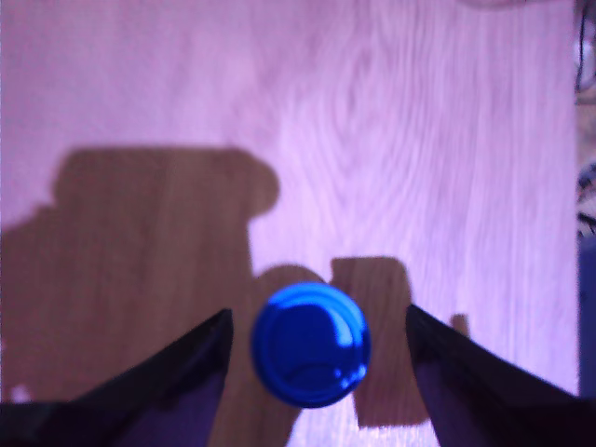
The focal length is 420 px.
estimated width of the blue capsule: 3.7 centimetres
